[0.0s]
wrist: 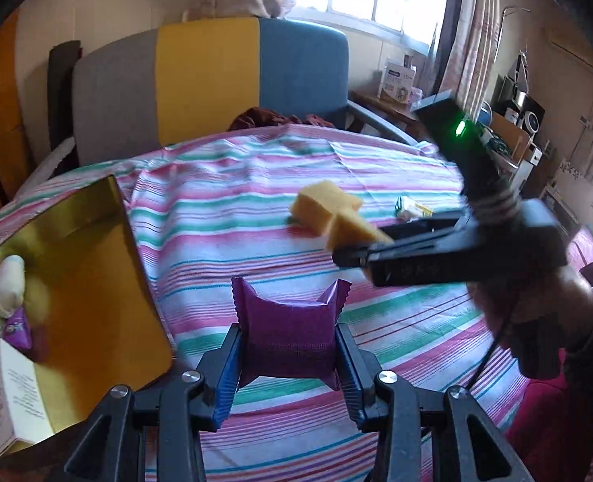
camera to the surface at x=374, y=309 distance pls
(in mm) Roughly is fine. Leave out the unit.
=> 214
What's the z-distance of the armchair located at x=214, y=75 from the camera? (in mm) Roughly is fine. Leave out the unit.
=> 706
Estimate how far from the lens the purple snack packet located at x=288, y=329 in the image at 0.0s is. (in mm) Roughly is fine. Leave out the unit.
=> 101
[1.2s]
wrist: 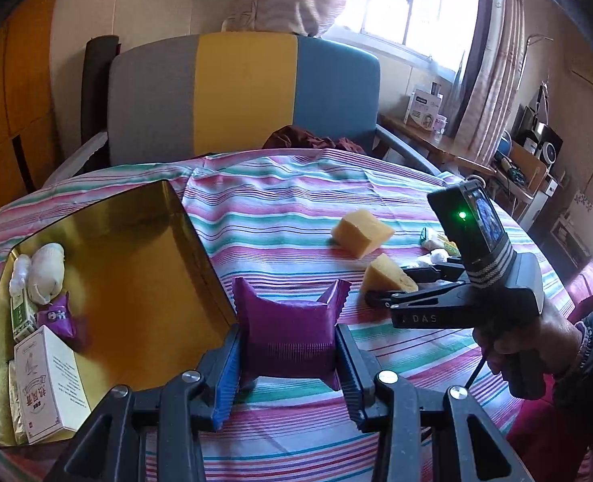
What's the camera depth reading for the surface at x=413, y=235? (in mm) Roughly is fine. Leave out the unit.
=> 378
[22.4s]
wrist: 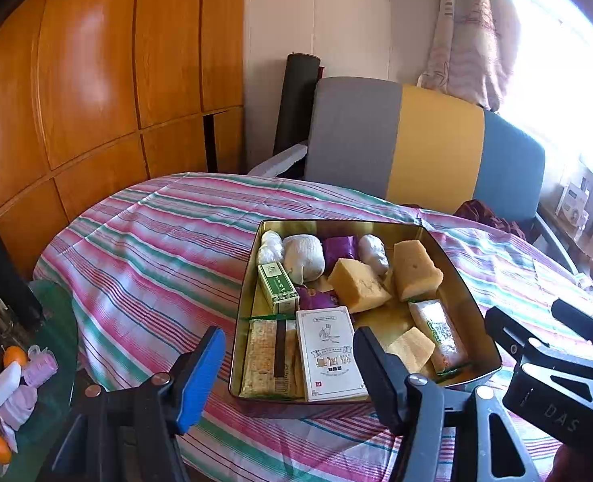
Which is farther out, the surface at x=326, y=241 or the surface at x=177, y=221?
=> surface at x=177, y=221
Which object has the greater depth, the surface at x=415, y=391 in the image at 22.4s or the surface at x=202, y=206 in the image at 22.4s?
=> surface at x=202, y=206 in the image at 22.4s
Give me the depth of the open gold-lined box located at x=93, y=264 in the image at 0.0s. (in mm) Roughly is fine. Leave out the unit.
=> 205
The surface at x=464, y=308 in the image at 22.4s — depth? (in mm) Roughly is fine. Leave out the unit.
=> 258
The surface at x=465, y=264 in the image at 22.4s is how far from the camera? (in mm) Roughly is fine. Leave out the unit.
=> 382
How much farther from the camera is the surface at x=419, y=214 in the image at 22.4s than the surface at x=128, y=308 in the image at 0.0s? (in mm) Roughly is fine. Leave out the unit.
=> 419
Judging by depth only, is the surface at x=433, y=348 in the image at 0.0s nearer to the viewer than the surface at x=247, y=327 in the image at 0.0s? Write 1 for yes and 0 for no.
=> 0
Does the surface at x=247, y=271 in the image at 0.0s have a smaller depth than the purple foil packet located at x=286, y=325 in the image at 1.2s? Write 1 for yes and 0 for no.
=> 0
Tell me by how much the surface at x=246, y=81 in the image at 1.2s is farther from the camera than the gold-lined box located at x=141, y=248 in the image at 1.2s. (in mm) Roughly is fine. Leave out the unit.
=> 502
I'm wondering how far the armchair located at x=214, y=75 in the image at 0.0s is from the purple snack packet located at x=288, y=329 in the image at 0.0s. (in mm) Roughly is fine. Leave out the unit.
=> 923
